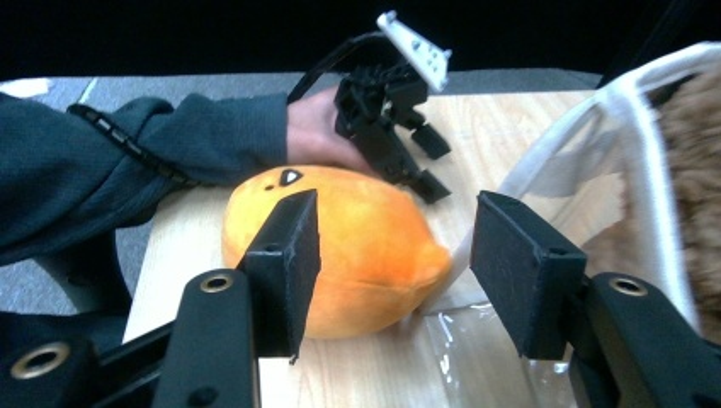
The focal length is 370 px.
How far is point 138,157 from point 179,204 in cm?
6.2

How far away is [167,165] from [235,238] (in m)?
0.135

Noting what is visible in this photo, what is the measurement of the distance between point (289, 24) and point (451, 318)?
1.087m

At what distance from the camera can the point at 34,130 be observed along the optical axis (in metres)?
0.265

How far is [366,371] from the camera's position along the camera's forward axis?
25.6 centimetres

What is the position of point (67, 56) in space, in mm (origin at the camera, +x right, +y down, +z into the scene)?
(-885, -443, 1109)

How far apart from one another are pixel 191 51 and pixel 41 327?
1044mm

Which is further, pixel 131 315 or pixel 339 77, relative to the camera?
pixel 339 77

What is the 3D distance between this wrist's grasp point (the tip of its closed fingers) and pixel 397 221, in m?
0.106

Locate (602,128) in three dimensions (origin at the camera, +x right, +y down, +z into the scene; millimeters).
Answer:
(89, -27, 134)

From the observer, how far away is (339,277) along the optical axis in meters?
0.201

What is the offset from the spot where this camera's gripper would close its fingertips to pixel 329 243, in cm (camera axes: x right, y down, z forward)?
(-2.6, 1.6, 9.3)

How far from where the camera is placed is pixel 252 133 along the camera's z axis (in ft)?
1.025

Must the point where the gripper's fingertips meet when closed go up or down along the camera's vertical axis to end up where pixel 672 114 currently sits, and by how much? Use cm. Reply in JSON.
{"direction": "up", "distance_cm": 3.9}

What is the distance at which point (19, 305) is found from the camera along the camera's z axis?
2.804 ft

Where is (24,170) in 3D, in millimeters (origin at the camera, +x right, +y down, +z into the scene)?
(-234, -23, 256)

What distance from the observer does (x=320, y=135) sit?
320mm

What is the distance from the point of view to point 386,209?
0.723 feet

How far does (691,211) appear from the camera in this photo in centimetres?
13.1

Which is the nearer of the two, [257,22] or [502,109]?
[502,109]

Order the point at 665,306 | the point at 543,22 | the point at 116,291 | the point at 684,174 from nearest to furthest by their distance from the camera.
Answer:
the point at 665,306
the point at 684,174
the point at 116,291
the point at 543,22

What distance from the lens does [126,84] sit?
147.3cm

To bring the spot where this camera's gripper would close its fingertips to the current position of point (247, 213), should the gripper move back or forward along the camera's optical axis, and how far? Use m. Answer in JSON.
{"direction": "forward", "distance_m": 0.105}

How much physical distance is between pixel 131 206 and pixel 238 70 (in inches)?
41.37

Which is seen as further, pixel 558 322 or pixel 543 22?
pixel 543 22

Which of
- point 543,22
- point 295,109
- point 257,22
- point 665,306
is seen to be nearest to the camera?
point 665,306

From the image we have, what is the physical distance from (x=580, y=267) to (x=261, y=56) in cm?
128.2
